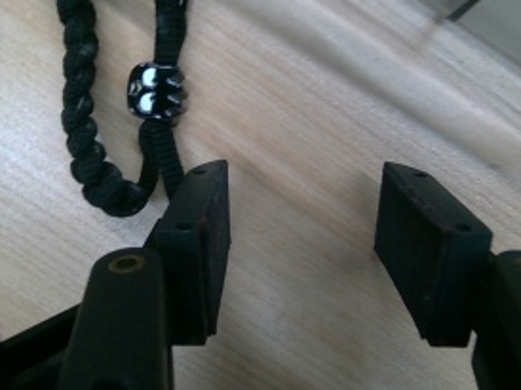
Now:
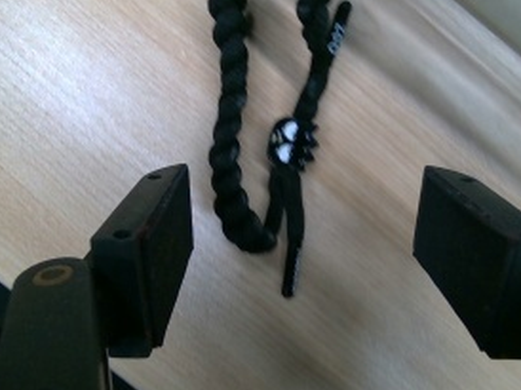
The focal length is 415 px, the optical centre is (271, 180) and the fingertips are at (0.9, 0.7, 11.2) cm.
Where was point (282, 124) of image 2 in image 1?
[139, 72]
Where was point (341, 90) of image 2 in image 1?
[204, 36]
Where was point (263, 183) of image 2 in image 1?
[131, 145]
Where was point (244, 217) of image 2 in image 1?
[100, 171]
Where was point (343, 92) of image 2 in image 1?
[206, 37]
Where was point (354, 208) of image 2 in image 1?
[236, 163]
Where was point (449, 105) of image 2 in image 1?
[320, 41]
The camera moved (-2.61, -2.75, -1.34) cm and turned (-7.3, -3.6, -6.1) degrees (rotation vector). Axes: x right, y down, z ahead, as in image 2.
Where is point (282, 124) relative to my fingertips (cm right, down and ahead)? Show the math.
Same point in image 1: (139, 72)
Lens distortion: small
Corrected for the turn = (139, 72) rotated by (7.3, 3.6, 6.1) degrees = (177, 3)
Disparity in y = 3 - 124 = -121 px
Pixels from centre = 3 - 180 = -177 px
Depth = (focal length · move down - pixels from centre · move ahead) / disparity = (415 · (-2.75) - (-177) · (-1.34)) / (-121) = (-1141.25 - 237.18) / (-121) = -1378.43 / (-121) = 11.4 cm
Right of the camera = (x - centre x) · depth / focal length = (282 - 271) · 11.4 / 415 = 0.3 cm
Down from the camera = (y - centre y) · depth / focal length = (124 - 180) · 11.4 / 415 = -1.5 cm
Offset = (right, down, depth) - fingertips = (0.3, -1.5, 11.4) - (0.9, 0.7, 11.2) = (-0.6, -2.2, 0.2) cm
Between the fingers? no
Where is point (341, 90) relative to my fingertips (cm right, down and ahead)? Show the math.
Same point in image 1: (204, 36)
Lens distortion: small
Corrected for the turn = (204, 36) rotated by (7.3, 3.6, 6.1) degrees = (247, -30)
Disparity in y = -30 - 90 = -120 px
Pixels from centre = -30 - 180 = -210 px
Depth = (focal length · move down - pixels from centre · move ahead) / disparity = (415 · (-2.75) - (-210) · (-1.34)) / (-120) = (-1141.25 - 281.4) / (-120) = -1422.65 / (-120) = 11.9 cm
Right of the camera = (x - centre x) · depth / focal length = (341 - 271) · 11.9 / 415 = 2.0 cm
Down from the camera = (y - centre y) · depth / focal length = (90 - 180) · 11.9 / 415 = -2.6 cm
Offset = (right, down, depth) - fingertips = (2.0, -2.6, 11.9) - (0.9, 0.7, 11.2) = (1.1, -3.3, 0.7) cm
Between the fingers? no
